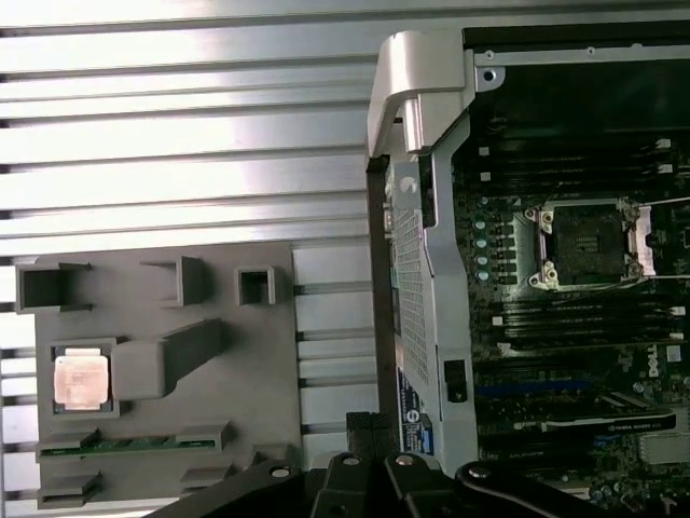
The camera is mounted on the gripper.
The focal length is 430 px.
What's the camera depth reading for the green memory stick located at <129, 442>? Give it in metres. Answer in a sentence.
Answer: Along the camera's viewing axis, the green memory stick located at <129, 442> is 0.34 m out.
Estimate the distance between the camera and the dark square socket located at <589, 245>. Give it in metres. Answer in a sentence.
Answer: The estimated depth of the dark square socket located at <589, 245> from the camera is 0.35 m.
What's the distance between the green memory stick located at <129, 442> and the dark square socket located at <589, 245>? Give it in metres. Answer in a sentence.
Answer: From the green memory stick located at <129, 442> to the dark square socket located at <589, 245> it is 0.41 m.
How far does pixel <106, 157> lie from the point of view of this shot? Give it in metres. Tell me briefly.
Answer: The distance between the lens and pixel <106, 157> is 0.37 m.
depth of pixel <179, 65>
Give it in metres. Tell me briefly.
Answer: From the lens, pixel <179, 65> is about 0.37 m away.
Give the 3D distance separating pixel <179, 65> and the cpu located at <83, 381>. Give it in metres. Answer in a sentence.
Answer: Pixel <179, 65> and the cpu located at <83, 381> sit about 0.28 m from each other.
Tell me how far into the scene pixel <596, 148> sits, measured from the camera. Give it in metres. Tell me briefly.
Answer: In camera coordinates, pixel <596, 148> has a depth of 0.35 m.
